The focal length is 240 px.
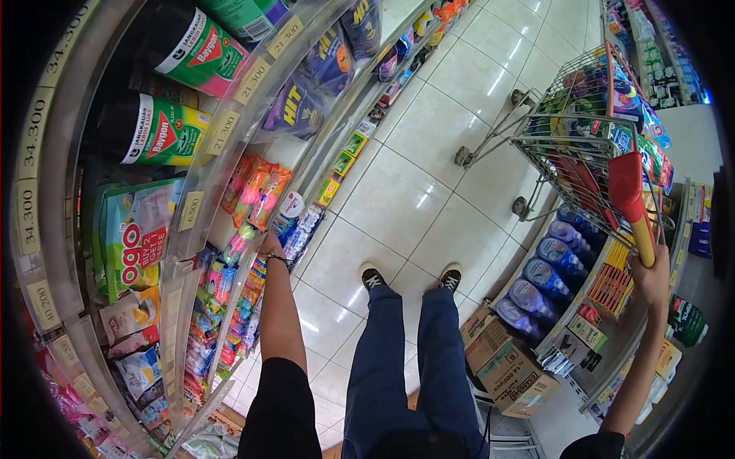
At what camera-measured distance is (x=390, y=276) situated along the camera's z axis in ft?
3.83

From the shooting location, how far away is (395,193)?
1.12m

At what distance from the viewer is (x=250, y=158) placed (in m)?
0.45

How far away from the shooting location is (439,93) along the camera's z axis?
1010 millimetres

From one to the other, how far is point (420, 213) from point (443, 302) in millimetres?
453

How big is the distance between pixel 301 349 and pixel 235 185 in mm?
362

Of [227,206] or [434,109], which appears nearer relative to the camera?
[227,206]

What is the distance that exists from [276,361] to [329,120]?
0.46 metres

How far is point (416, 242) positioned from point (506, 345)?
68.4cm

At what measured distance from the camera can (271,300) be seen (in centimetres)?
41.9

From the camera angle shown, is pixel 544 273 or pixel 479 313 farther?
pixel 479 313

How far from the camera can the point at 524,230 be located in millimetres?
1139

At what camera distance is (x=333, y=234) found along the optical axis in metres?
1.17

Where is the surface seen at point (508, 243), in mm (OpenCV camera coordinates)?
(747, 100, 1122)

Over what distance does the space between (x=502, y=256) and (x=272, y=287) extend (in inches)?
45.29

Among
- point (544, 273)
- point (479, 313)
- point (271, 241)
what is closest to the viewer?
point (271, 241)

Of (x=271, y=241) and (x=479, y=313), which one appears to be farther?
(x=479, y=313)

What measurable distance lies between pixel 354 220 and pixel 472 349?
91.3 cm

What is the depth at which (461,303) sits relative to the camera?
1.19 meters

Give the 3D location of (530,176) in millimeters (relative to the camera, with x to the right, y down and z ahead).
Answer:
(891, -275, 1070)

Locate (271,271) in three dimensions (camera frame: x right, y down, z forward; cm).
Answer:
(-23.1, 10.8, 50.6)

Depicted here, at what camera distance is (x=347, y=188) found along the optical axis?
3.644ft

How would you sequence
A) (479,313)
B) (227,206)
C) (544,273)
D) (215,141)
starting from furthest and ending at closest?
1. (479,313)
2. (544,273)
3. (227,206)
4. (215,141)
